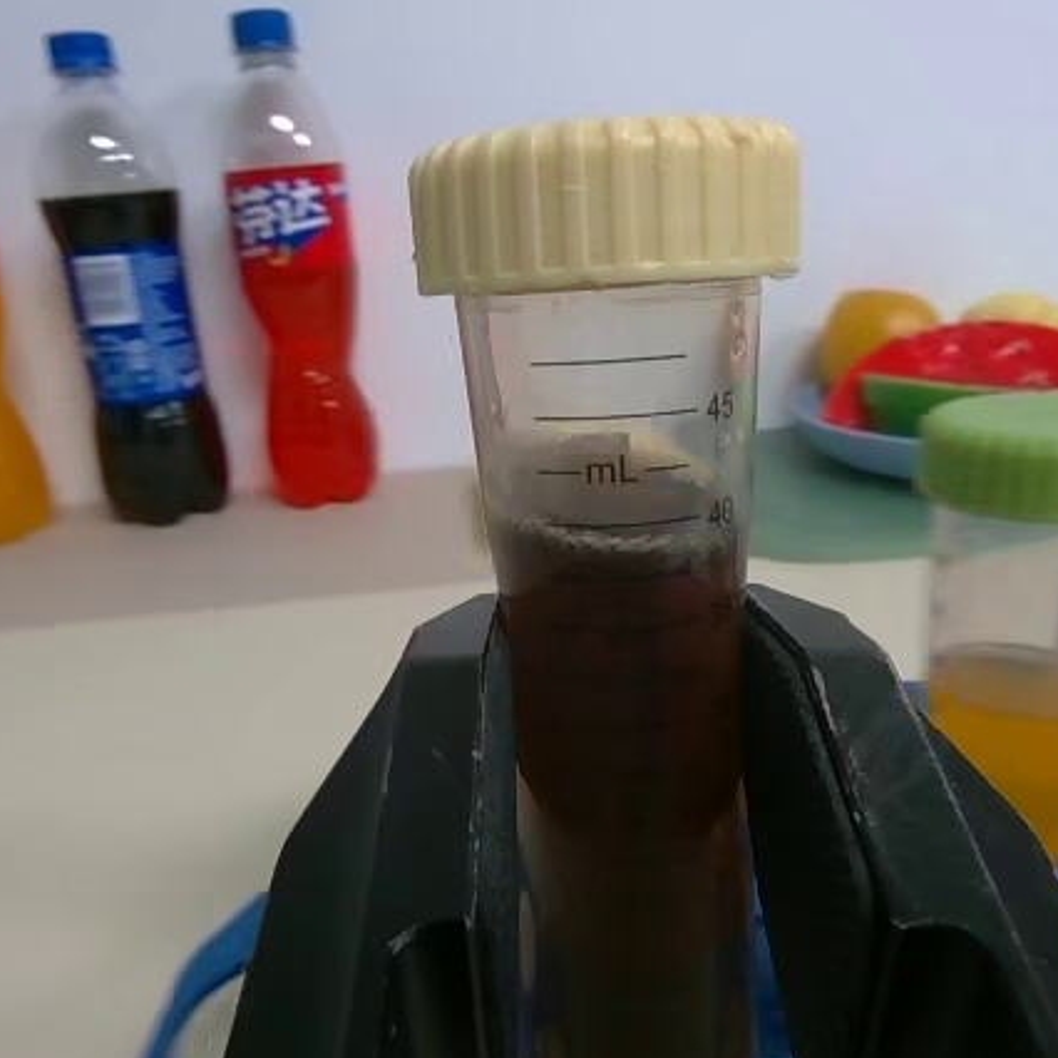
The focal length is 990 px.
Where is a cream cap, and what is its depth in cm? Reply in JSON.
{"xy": [577, 204], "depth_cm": 7.4}
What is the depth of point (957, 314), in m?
0.60
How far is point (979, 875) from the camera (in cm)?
6.1
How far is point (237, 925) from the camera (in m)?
0.16
